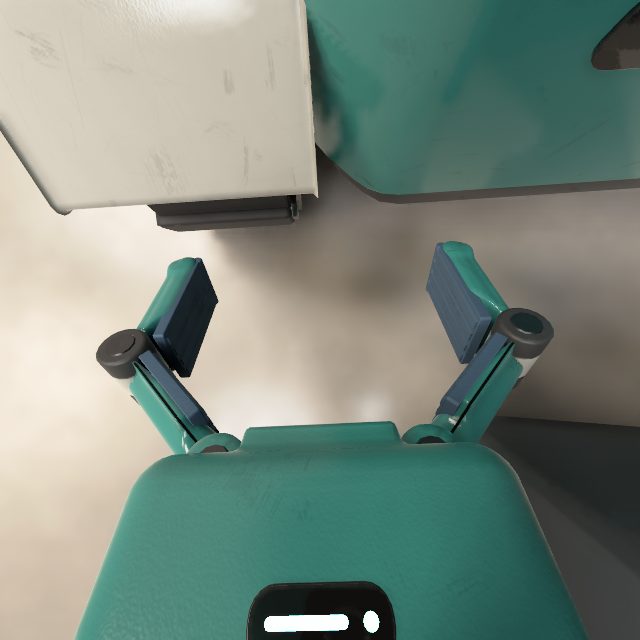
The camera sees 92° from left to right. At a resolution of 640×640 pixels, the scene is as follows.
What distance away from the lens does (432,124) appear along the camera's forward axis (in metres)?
0.09

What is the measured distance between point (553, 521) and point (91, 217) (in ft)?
1.07

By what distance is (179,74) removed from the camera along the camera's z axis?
94 millimetres

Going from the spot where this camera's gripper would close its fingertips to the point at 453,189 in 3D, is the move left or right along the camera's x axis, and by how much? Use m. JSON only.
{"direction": "right", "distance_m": 0.063}

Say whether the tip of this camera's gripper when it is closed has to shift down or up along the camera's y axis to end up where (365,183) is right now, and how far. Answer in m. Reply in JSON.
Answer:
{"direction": "up", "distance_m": 0.043}

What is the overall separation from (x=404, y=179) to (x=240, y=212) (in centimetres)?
8.7

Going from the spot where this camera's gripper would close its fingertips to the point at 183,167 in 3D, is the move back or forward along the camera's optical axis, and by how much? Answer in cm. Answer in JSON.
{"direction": "back", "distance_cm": 2.3}

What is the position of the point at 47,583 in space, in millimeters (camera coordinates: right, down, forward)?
(-208, 201, 233)

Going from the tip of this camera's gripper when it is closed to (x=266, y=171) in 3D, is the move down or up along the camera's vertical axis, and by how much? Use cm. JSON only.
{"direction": "up", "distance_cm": 3.4}

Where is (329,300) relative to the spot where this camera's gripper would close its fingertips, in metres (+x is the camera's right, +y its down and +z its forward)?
(0.007, 0.006, 0.093)

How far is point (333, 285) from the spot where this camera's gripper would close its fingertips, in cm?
9.4

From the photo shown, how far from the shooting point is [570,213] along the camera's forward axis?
223 millimetres

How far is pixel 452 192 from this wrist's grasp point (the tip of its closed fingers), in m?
0.09

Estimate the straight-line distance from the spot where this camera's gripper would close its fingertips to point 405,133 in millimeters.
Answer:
60

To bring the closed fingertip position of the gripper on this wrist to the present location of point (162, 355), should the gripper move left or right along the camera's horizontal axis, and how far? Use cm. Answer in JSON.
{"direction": "left", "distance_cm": 5.6}

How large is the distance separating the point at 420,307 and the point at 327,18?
0.581ft

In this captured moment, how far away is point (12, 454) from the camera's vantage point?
234mm

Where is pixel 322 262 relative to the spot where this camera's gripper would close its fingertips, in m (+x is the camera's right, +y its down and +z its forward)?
(0.002, -0.022, 0.093)

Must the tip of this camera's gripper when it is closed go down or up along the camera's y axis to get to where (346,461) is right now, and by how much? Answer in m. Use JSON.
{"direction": "down", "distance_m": 0.046}

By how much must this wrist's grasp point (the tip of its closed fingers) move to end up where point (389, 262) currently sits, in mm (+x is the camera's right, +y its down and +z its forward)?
(52, -22, 92)
